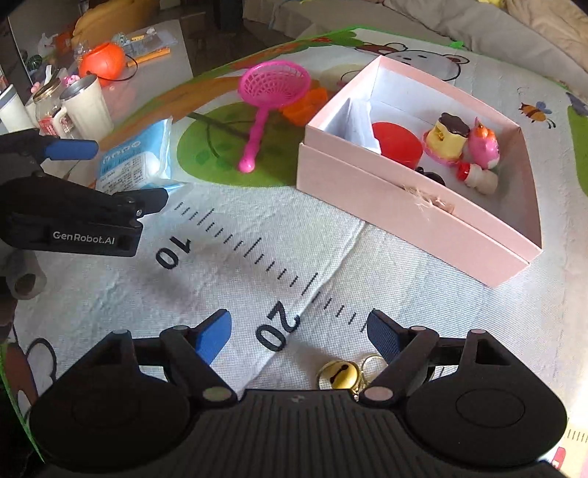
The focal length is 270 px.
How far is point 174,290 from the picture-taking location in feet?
0.612

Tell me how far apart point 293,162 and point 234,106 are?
0.124 metres

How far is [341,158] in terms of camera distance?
0.600 ft

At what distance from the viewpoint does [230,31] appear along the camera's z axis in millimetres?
1200

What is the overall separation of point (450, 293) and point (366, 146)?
135 millimetres

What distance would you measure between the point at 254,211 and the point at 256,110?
0.484 feet

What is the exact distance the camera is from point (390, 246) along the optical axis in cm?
21.3

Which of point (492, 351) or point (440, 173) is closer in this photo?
point (492, 351)

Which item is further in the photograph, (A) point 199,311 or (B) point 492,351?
(A) point 199,311

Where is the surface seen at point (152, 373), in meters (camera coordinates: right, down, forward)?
(-0.092, 0.080, 0.142)

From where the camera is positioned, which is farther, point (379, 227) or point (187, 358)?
point (379, 227)

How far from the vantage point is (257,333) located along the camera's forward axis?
17.7 cm

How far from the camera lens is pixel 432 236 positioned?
0.194 meters

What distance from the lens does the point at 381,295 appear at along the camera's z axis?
0.194 meters

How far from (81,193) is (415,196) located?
0.677 ft

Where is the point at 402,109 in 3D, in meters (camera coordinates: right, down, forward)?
(0.135, -0.178, 0.305)

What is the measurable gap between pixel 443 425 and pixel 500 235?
165 mm

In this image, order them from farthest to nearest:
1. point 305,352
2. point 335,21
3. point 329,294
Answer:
point 335,21 > point 329,294 > point 305,352

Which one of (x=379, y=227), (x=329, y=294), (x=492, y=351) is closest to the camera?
(x=492, y=351)

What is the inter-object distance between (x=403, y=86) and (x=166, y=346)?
1.145 ft

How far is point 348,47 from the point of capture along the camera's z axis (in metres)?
0.496

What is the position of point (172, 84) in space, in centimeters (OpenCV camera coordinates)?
(-30.9, -40.1, 53.5)

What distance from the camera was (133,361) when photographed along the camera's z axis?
6.6 centimetres
